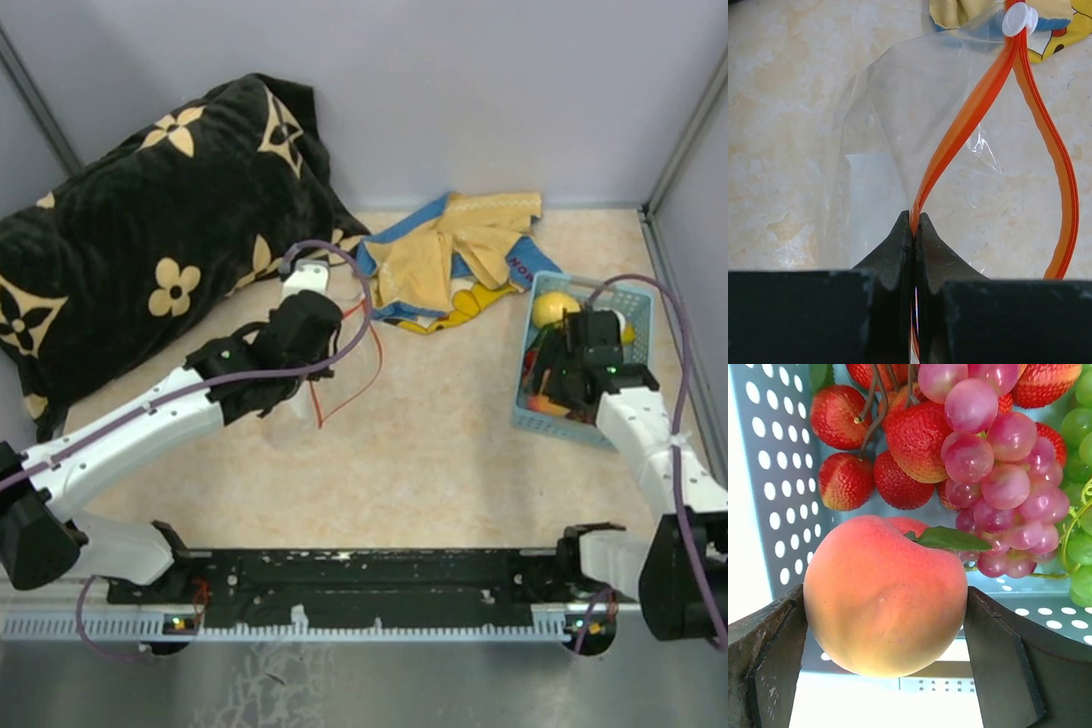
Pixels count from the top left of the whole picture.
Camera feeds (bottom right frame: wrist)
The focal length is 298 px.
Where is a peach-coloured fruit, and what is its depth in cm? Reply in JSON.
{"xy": [882, 584], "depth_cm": 10.7}
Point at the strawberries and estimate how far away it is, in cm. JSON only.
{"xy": [912, 437], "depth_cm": 13.7}
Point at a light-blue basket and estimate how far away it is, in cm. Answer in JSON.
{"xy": [777, 478], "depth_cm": 14.7}
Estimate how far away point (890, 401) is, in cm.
15.7
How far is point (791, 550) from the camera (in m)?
0.159
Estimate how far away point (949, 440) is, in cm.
12.3
